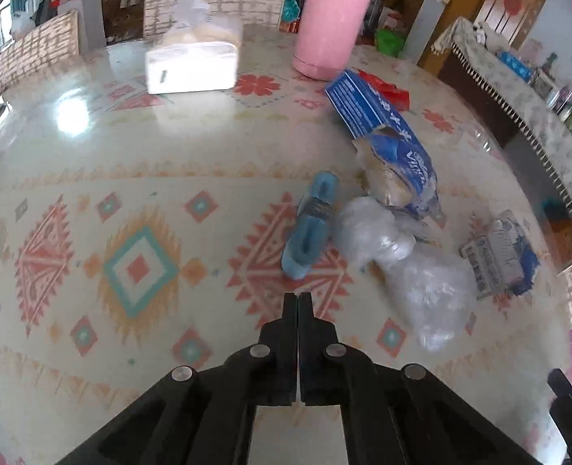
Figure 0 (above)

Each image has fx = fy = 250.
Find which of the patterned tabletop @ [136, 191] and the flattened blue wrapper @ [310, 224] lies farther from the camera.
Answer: The patterned tabletop
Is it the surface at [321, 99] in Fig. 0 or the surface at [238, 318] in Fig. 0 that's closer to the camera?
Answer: The surface at [238, 318] in Fig. 0
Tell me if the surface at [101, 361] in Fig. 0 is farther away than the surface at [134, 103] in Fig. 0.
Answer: No
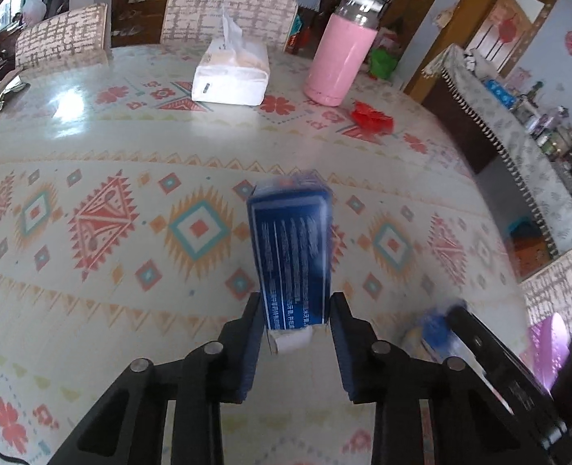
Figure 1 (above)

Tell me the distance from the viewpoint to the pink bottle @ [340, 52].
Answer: 26.9 cm
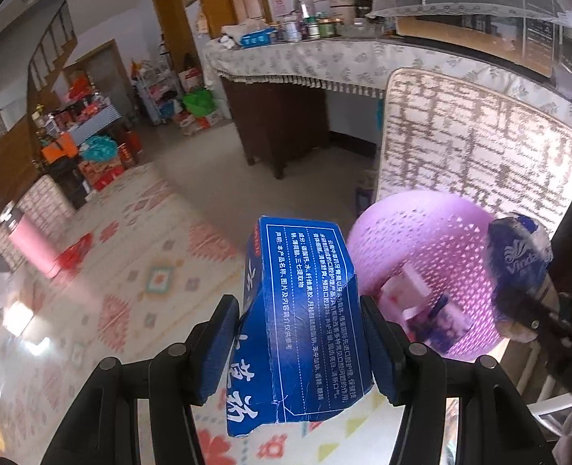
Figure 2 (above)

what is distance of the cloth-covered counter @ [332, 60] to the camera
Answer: 74.2 cm
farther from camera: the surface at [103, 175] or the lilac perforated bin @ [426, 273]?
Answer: The surface at [103, 175]
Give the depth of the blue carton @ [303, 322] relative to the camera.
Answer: 10.1 cm
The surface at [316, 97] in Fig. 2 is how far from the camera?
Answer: 148.7 cm
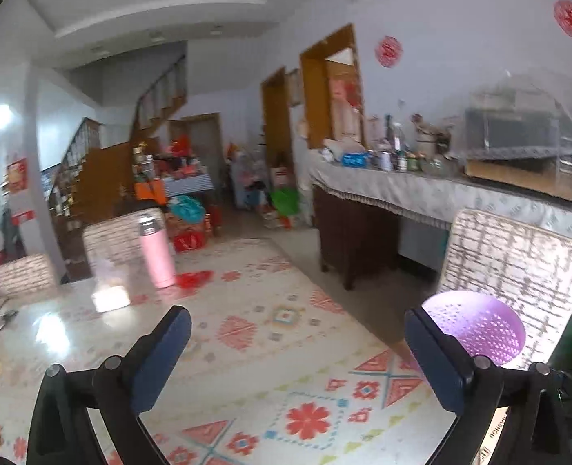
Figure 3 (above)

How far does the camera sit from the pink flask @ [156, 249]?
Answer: 54.3 cm
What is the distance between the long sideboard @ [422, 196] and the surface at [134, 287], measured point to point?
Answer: 112.8 cm
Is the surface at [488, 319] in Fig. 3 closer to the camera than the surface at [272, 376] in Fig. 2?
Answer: No
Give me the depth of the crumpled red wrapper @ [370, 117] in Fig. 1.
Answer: 33.6 cm
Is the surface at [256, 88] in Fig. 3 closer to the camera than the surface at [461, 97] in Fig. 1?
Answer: No
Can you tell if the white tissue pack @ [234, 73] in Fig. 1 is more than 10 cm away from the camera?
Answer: Yes
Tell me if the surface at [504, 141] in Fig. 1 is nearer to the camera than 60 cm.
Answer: No
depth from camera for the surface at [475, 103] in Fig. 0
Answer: 89.8 cm
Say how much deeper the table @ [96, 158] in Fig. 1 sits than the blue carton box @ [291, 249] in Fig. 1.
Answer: 9.7 cm
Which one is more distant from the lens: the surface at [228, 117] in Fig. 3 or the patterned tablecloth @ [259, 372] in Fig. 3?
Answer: The surface at [228, 117] in Fig. 3
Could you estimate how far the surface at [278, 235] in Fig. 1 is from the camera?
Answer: 10.4 cm
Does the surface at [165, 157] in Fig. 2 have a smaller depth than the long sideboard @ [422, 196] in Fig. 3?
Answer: No
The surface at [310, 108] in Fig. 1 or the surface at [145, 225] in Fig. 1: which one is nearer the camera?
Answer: The surface at [145, 225] in Fig. 1
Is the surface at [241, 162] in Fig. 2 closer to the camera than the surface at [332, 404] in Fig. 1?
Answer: No
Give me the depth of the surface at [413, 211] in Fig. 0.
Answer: 15.3 cm
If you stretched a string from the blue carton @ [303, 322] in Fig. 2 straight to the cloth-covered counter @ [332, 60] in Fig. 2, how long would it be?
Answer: 93.3 cm
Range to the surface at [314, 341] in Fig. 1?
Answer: 17.3 cm
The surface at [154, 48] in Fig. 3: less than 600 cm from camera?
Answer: Yes
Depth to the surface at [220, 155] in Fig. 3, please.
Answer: 480.6 cm
